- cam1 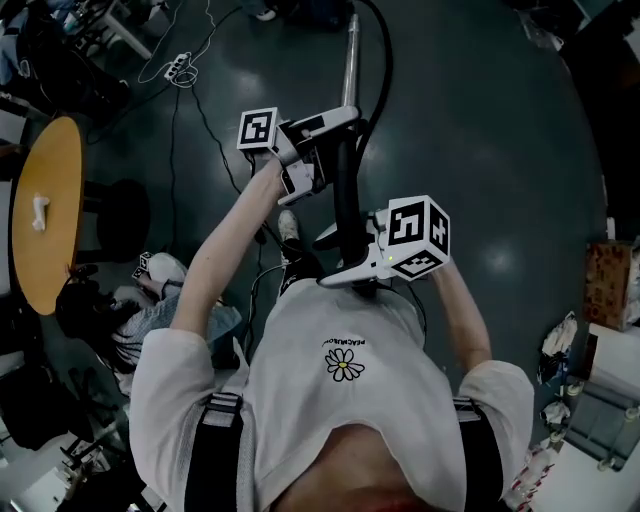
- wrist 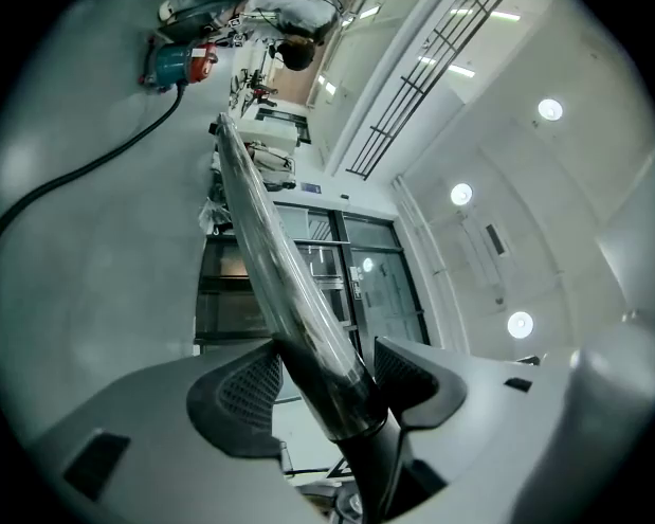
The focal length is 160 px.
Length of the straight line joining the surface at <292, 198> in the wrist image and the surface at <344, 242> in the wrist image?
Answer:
1.49 m
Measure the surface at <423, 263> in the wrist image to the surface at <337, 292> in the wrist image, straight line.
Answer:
2.57 m
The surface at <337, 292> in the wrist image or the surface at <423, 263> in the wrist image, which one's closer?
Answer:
the surface at <337, 292> in the wrist image
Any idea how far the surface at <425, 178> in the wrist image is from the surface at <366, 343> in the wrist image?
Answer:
5.10 m
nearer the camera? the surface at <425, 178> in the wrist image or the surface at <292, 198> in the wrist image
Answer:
the surface at <292, 198> in the wrist image
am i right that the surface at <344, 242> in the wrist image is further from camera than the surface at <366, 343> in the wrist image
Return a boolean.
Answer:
true
